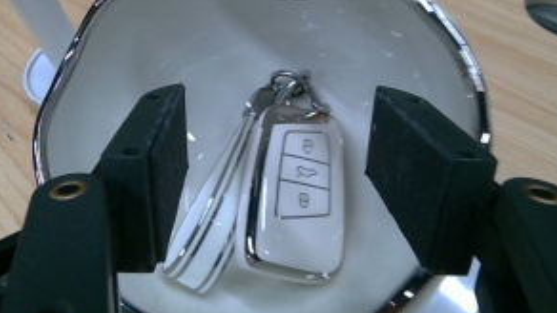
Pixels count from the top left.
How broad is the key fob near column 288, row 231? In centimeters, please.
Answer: 3.8 cm.
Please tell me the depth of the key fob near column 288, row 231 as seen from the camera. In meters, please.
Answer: 0.141 m.
